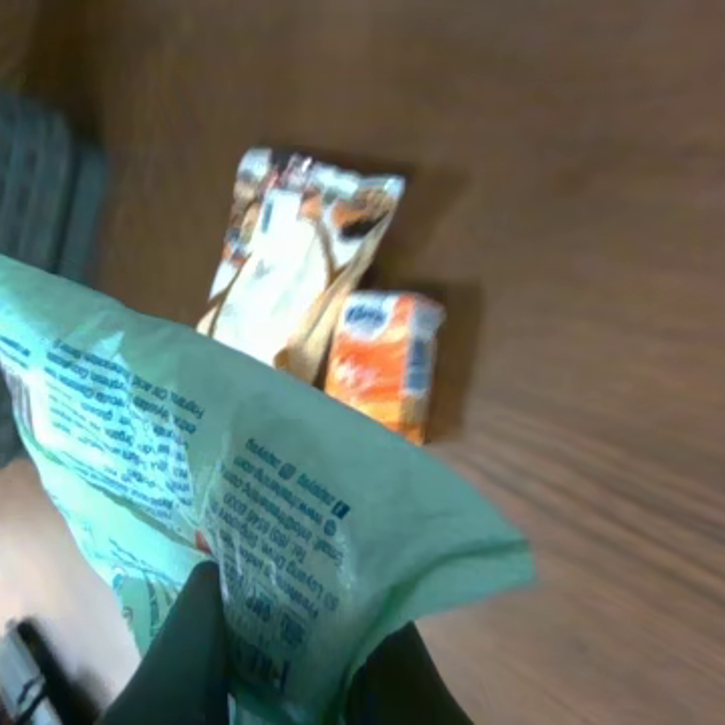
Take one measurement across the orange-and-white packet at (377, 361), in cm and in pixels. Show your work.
Real size ≈ 5.1 cm
Endpoints: (331, 355), (431, 370)
Apparent size = √((431 - 331)² + (370 - 355)²) = 101 px
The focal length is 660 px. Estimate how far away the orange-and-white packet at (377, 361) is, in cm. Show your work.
Distance = focal length × real size / apparent size = 660 × 5.1 / 101 = 33.3 cm
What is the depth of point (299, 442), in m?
0.078
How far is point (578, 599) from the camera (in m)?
0.268
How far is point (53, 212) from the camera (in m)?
0.602
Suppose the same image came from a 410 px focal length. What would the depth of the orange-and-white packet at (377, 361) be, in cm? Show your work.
Distance = focal length × real size / apparent size = 410 × 5.1 / 101 = 20.7 cm
